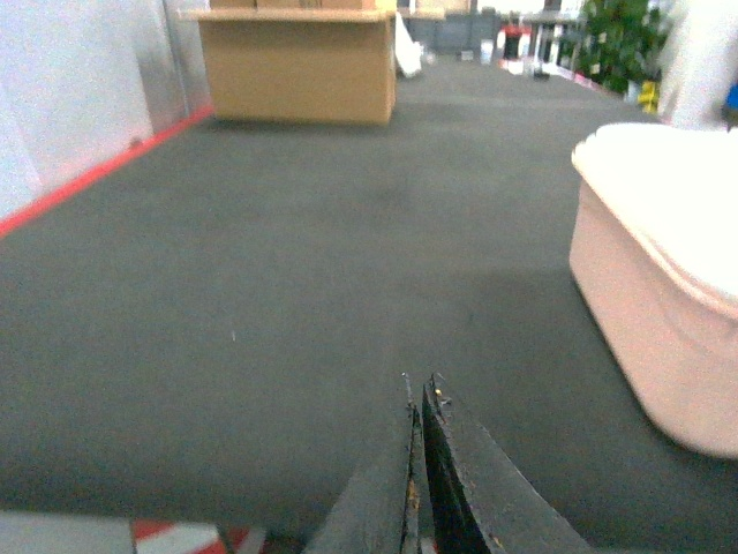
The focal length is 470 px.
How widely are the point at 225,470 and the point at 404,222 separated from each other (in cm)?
44.3

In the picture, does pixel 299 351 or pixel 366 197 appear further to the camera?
pixel 366 197

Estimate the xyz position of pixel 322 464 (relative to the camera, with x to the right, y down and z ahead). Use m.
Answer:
(-0.042, 0.129, 0.338)

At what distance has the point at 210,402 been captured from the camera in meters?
0.385

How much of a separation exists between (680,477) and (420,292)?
0.288 m

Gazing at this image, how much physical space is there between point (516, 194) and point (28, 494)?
727 mm

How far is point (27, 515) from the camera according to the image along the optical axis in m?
0.330

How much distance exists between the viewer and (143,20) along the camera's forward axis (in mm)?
1060

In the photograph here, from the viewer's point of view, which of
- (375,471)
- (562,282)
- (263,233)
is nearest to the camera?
(375,471)

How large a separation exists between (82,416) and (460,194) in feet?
2.010

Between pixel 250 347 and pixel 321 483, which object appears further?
pixel 250 347

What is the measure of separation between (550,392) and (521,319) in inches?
4.12

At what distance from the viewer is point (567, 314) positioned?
48.5cm

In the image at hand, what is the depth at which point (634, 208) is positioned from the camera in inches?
13.74

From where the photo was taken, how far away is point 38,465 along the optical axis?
34.1 centimetres

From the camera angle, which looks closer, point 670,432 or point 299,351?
point 670,432

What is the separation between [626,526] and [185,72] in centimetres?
140.6

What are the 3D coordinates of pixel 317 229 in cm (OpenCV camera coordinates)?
(-8.8, -8.4, 66.4)

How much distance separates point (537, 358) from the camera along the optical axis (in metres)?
0.430

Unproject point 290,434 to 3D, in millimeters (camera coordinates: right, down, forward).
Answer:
(-69, 113, 358)

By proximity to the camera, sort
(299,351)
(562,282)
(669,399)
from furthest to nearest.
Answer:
1. (562,282)
2. (299,351)
3. (669,399)

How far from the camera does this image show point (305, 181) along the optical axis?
83.4 centimetres

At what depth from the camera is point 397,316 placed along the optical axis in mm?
483
